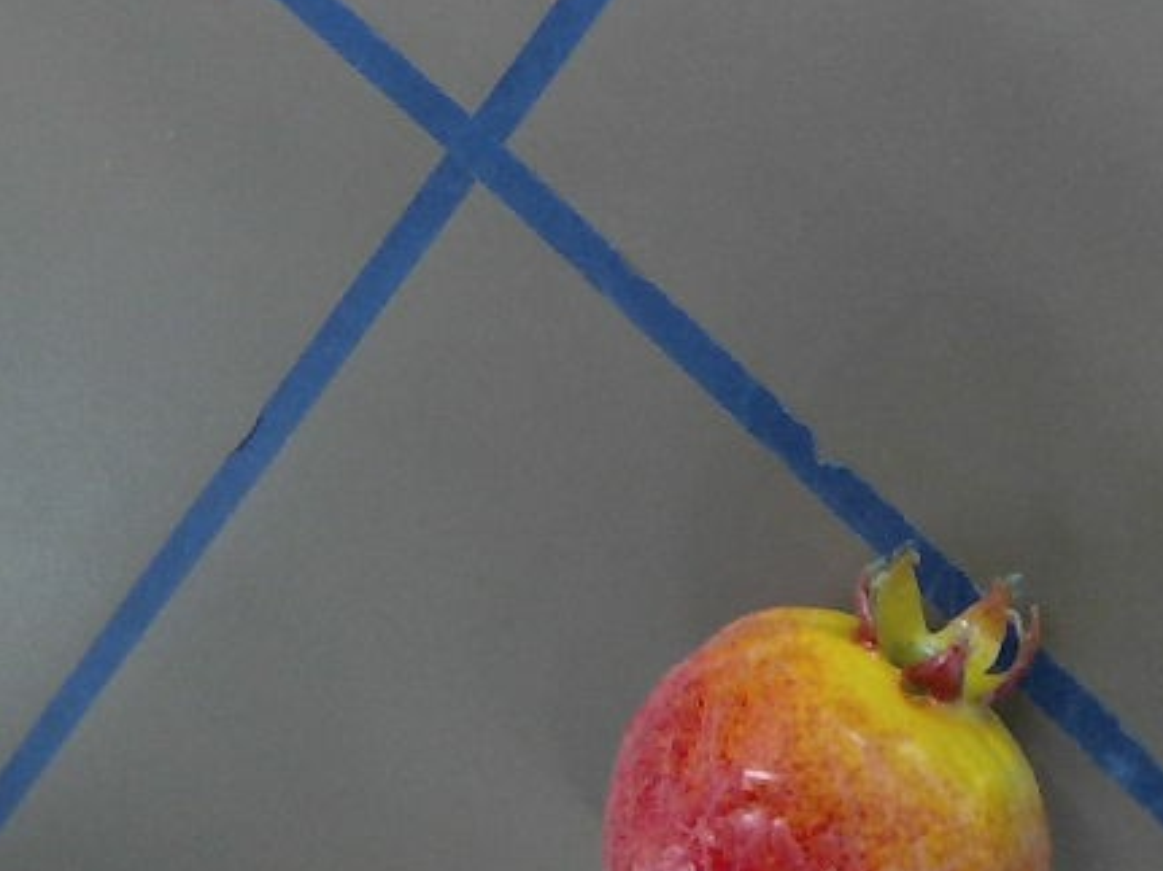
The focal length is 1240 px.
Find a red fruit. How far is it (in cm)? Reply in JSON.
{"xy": [821, 772], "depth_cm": 20.1}
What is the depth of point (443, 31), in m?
0.285
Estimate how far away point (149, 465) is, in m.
0.324
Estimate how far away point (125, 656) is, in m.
0.332
